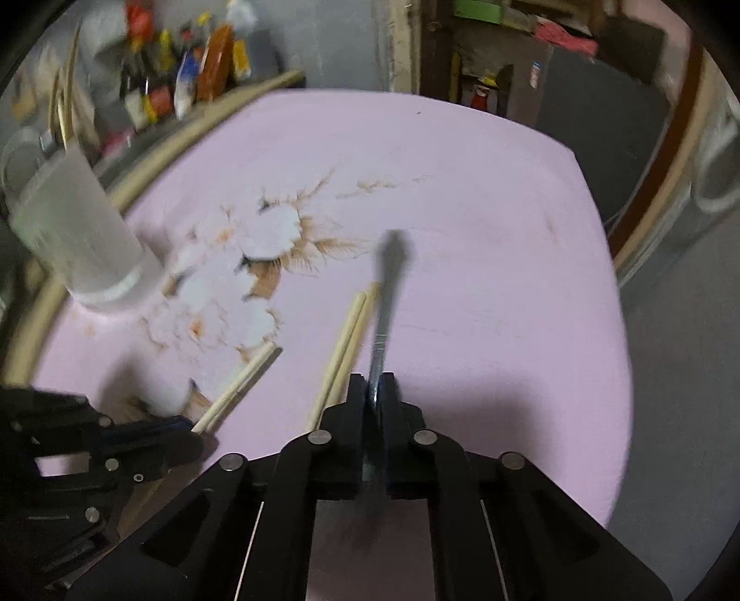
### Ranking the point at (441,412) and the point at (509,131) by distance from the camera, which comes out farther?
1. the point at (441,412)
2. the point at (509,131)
2

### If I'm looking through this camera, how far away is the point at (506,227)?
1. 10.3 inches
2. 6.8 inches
2

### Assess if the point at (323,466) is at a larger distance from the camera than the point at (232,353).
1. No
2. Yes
1

